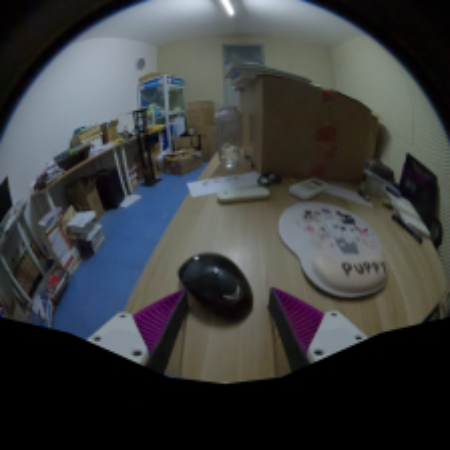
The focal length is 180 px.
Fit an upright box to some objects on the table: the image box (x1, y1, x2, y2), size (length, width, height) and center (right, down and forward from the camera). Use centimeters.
1. black computer mouse: [179, 253, 253, 319]; [9.2, 5.8, 3.5]; [-1.0, 7.2, 19.9] cm

